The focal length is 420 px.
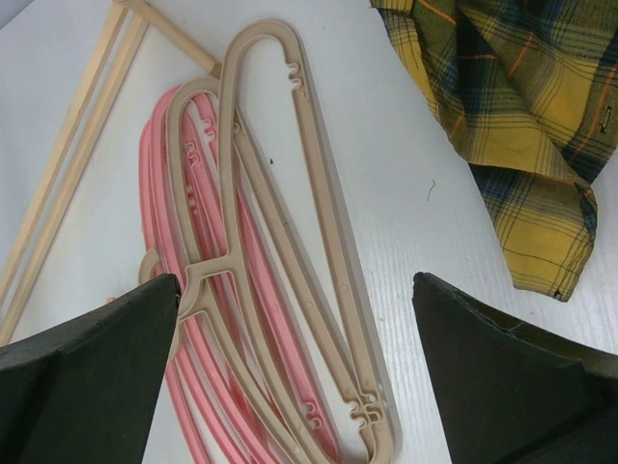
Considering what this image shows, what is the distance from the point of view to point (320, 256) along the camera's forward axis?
0.371 m

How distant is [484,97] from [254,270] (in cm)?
23.9

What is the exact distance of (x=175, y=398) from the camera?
18.08 inches

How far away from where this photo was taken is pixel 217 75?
40.2 cm

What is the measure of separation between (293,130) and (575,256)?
0.788ft

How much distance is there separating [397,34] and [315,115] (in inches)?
4.07

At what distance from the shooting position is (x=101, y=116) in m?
0.490

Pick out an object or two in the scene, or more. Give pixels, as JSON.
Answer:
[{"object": "hangers", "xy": [330, 208]}]

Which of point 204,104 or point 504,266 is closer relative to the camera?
point 504,266

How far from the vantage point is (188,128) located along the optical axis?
0.431 metres

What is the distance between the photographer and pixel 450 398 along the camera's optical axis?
0.115 m

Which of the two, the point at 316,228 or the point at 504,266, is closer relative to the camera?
the point at 504,266

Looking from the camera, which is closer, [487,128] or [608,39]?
[608,39]

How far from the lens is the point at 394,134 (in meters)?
0.335

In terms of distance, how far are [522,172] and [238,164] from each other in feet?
0.799

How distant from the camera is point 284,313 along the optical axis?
0.380 m

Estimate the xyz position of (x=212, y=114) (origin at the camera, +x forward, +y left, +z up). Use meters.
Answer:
(0.418, 0.097, 0.118)

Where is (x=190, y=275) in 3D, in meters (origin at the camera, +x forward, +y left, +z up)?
(0.407, 0.116, -0.042)
